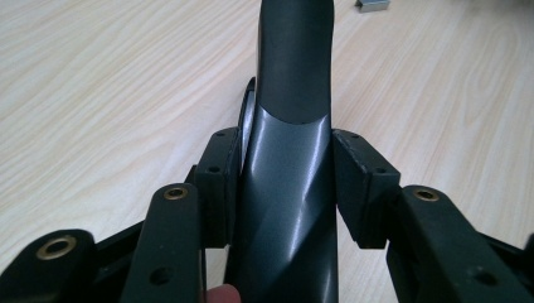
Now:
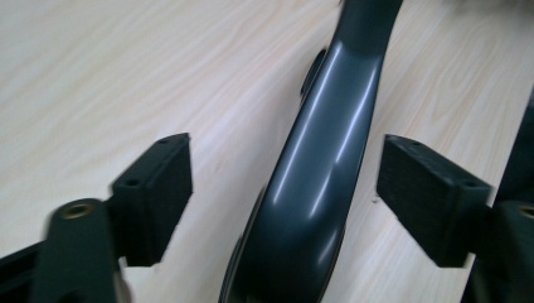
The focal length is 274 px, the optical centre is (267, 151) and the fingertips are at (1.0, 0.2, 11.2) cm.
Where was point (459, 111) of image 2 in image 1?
[491, 114]
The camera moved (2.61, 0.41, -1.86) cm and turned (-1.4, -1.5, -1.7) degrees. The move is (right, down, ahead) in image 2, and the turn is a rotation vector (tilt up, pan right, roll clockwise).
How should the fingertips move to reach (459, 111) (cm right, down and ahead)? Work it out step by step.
Match in image 1: (491, 114)
Lens distortion: small
With the camera's turn undone = (491, 114) rotated by (1.4, 1.5, 1.7) degrees = (505, 113)
Shift in x = 505 − 459 = 46 px
Pixels from centre = 505 − 267 = 238 px
Depth = (focal length × move right − pixels from centre × move ahead) ÷ shift = (274 × 2.61 − 238 × (-1.86)) ÷ 46 = (715.14 − (-442.68)) ÷ 46 = 1157.82 ÷ 46 = 25.2 cm
Right of the camera = (x − centre x) × depth ÷ focal length = (459 − 267) × 25.2 ÷ 274 = 17.7 cm
Down from the camera = (y − centre y) × depth ÷ focal length = (111 − 151) × 25.2 ÷ 274 = -3.7 cm
Offset = (right, down, depth) − fingertips = (17.7, -3.7, 25.2) − (1.0, 0.2, 11.2) = (16.7, -3.9, 14.0) cm
Is that point where the fingertips would close? no
